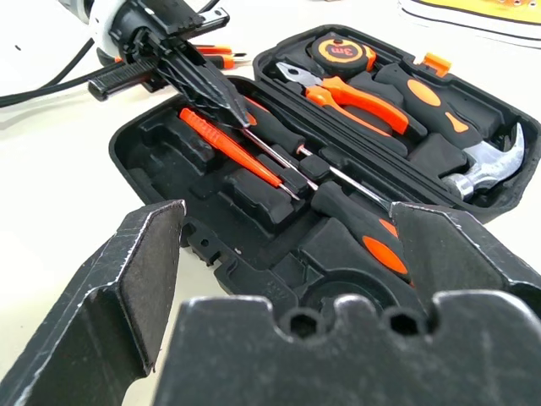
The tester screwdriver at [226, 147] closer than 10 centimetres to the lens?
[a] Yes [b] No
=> [b]
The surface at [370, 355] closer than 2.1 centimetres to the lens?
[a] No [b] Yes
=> [a]
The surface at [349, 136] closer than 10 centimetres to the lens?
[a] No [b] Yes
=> [a]
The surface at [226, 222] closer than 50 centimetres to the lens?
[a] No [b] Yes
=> [b]
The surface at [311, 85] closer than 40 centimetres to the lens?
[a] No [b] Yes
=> [b]
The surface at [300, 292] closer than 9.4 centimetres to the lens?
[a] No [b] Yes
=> [a]
